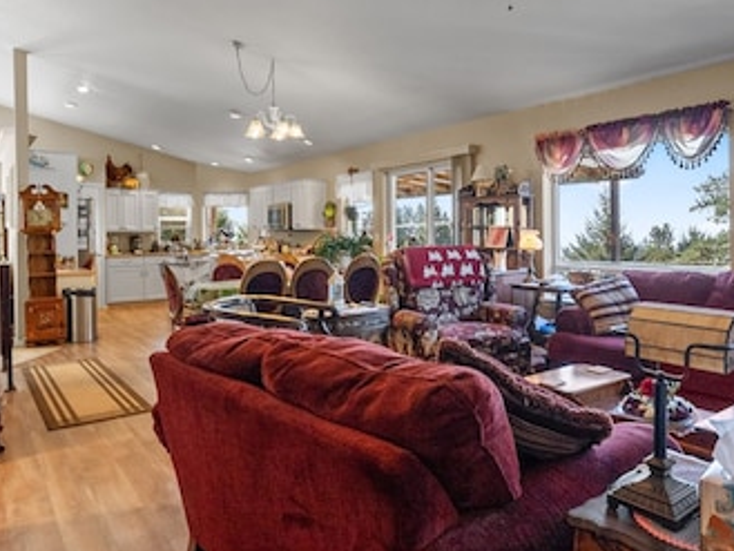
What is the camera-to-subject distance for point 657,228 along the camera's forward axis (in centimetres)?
475

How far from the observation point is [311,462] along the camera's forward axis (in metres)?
1.49

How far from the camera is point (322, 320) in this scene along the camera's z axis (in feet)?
13.6

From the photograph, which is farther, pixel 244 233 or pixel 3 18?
pixel 244 233

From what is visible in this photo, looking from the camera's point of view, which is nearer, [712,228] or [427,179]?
[712,228]

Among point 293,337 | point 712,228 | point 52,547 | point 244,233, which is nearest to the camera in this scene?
point 293,337

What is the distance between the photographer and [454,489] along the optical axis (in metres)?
1.35

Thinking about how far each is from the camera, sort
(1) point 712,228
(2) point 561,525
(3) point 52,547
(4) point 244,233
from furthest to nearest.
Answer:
(4) point 244,233, (1) point 712,228, (3) point 52,547, (2) point 561,525

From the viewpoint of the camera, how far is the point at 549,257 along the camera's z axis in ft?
18.9

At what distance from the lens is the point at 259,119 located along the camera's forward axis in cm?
603

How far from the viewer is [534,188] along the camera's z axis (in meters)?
5.76

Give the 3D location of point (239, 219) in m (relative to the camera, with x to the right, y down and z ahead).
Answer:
(-2.46, -1.21, 12.65)

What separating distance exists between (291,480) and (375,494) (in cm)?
39

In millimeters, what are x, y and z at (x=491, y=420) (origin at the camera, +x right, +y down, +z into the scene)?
(298, 329, 1342)

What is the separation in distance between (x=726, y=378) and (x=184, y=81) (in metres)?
6.62

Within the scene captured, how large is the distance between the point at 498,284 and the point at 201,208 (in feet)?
28.2

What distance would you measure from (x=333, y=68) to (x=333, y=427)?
509 centimetres

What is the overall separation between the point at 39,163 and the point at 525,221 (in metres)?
6.40

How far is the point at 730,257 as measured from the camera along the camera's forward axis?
410cm

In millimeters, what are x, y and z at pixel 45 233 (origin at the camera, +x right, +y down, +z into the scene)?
(-3349, -507, 7041)

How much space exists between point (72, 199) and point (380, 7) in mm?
6007

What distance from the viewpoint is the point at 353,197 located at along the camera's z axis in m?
9.25
